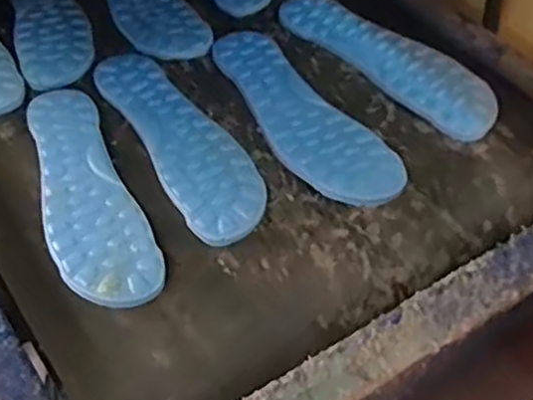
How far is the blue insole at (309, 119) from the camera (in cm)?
63.7
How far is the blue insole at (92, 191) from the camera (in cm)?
58.8
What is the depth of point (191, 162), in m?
0.62
